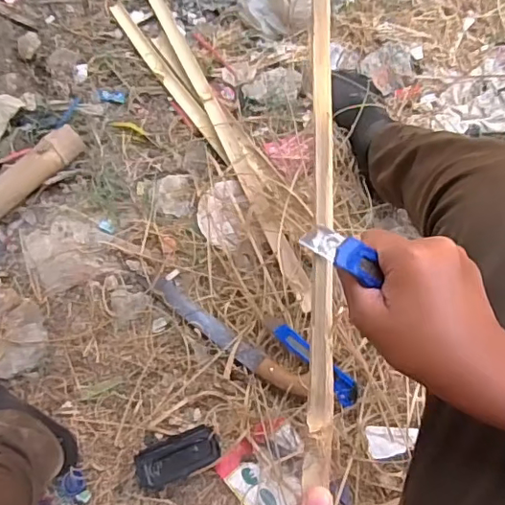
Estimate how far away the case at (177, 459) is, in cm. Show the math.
Edges: (135, 476), (218, 440)
Actual size ≈ 12.0 cm
Apparent size = √((218 - 135)² + (476 - 440)²) = 90 px
Focal length ≈ 530 px
Distance from the camera = focal length · actual size / apparent size = 530 · 12.0 / 90 = 70.7 cm
